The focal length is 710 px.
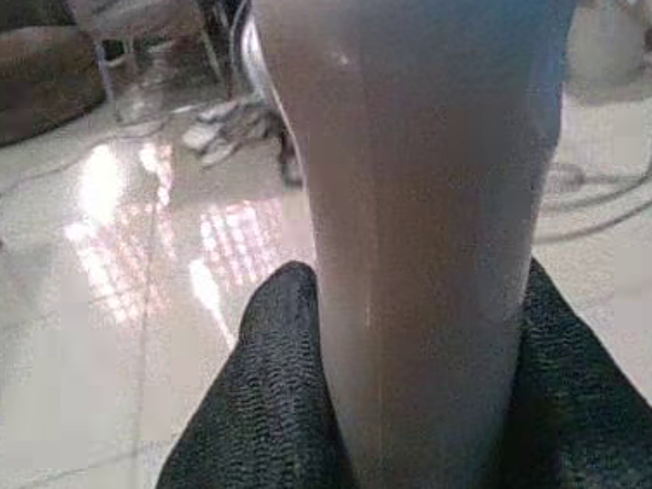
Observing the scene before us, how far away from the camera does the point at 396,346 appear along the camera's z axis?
0.06 meters

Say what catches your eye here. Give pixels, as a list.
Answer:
- silver broom pole [426, 146]

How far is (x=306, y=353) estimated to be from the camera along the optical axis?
0.07m

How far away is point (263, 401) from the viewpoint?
0.06 metres

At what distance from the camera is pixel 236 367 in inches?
2.79

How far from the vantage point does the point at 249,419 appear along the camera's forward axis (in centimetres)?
6.3

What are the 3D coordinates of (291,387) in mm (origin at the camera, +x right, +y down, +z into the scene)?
(-3, 13, 65)

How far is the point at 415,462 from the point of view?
0.216ft

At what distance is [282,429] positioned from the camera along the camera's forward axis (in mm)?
61

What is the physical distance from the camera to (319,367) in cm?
6.8
